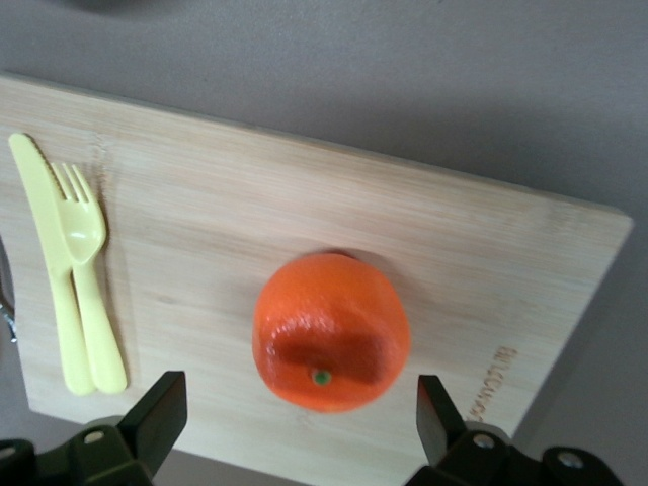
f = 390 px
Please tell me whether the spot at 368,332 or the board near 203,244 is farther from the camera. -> board near 203,244
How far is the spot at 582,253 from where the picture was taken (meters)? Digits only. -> 0.189
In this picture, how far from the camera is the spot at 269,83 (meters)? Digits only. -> 0.188
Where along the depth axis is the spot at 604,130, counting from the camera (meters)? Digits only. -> 0.178
